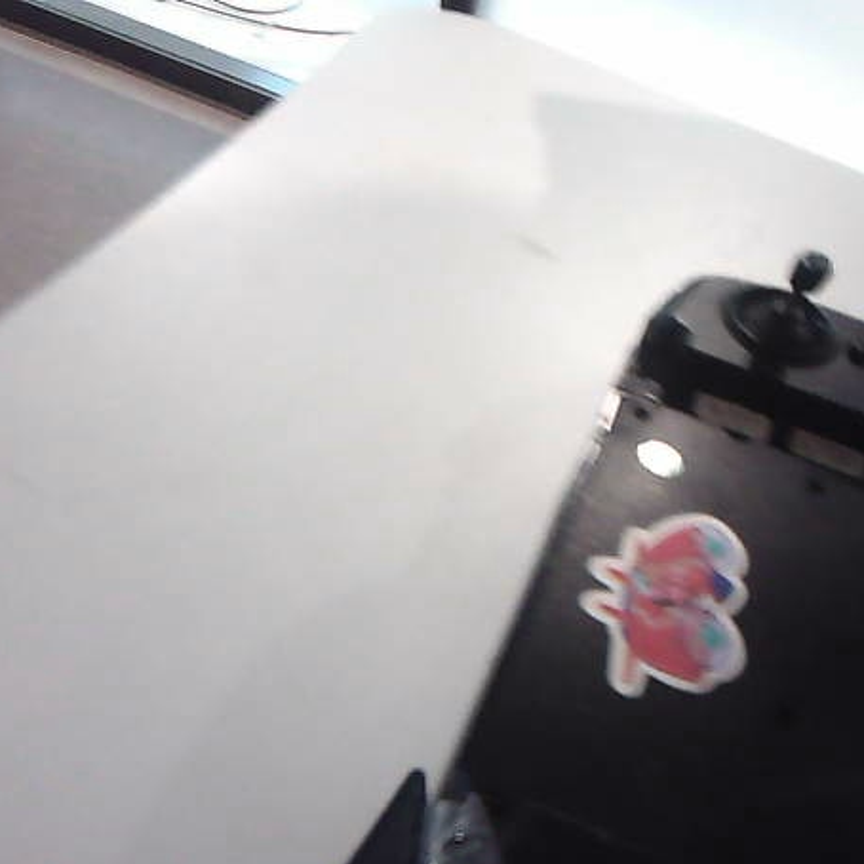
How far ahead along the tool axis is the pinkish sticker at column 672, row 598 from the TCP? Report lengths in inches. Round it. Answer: 3 in
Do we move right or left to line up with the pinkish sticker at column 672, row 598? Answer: right
